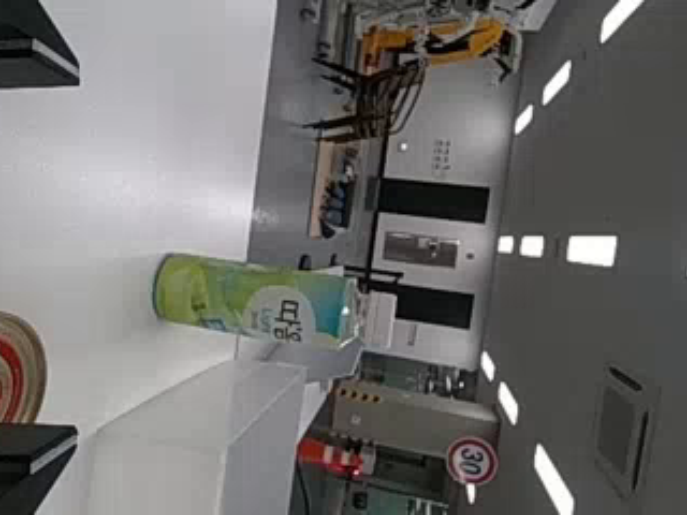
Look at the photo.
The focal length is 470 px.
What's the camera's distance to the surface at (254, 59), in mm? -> Approx. 485 millimetres.
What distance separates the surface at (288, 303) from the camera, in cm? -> Approx. 32.8 centimetres.
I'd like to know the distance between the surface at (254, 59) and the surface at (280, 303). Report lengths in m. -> Approx. 0.294 metres.
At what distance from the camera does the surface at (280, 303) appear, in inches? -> Approx. 13.0 inches.
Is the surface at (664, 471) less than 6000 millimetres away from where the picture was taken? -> Yes.
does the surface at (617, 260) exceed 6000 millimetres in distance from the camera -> No.
